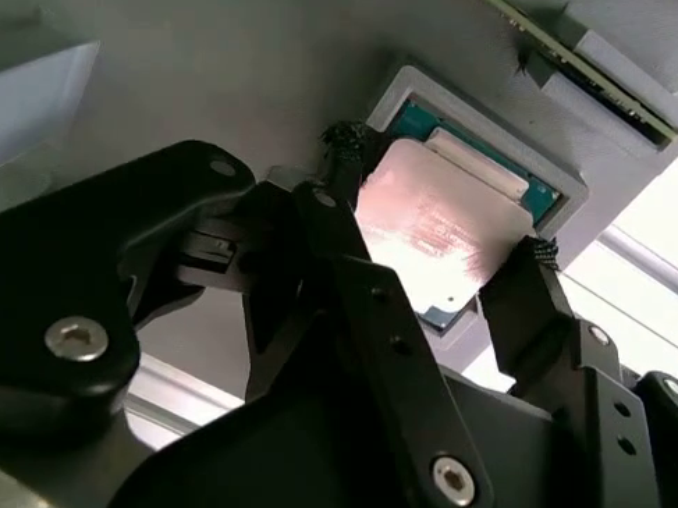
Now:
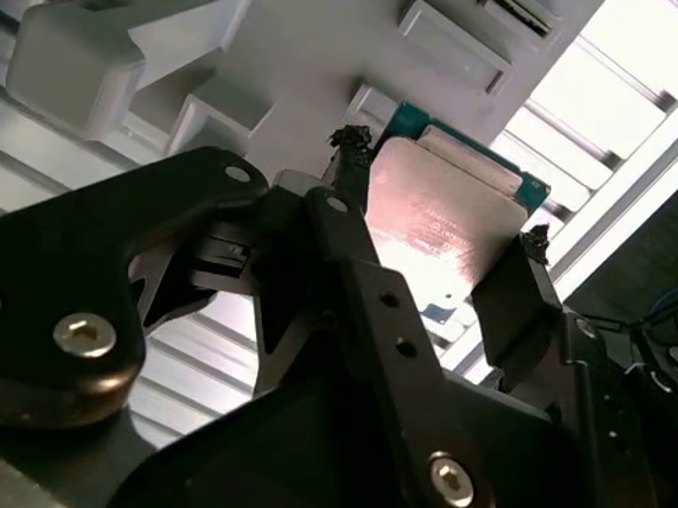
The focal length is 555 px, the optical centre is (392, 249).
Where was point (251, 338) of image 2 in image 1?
out of view
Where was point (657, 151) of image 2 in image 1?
out of view
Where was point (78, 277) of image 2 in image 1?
on the gripper
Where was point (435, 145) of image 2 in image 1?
moved
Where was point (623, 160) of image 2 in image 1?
out of view
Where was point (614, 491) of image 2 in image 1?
on the gripper
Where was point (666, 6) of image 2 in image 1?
out of view
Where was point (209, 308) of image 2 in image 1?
hidden
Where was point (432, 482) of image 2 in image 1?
on the gripper
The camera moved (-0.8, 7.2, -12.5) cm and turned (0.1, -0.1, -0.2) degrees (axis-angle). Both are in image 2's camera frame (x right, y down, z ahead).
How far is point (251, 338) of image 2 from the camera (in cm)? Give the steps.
Same point in image 1: out of view, so can't triangulate
Depth by eye: about 38.6 cm
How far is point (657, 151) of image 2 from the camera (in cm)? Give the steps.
Same point in image 1: out of view, so can't triangulate
Depth by eye: about 30.1 cm
